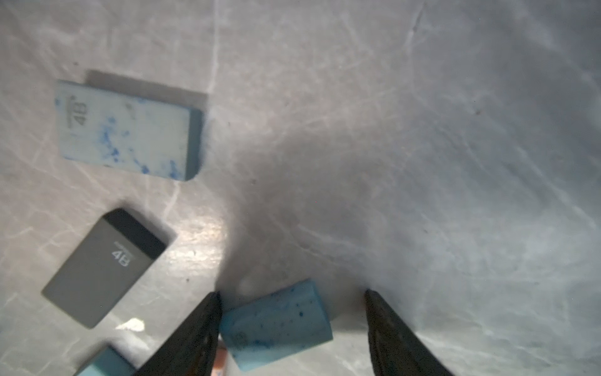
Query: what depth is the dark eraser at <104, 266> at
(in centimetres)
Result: 8
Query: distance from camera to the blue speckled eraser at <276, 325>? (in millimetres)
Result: 90
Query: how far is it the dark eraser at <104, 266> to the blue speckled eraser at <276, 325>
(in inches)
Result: 3
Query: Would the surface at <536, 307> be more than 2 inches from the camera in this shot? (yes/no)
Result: yes
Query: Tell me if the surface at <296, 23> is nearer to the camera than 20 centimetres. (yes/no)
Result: yes
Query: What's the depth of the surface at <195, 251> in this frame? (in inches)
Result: 4
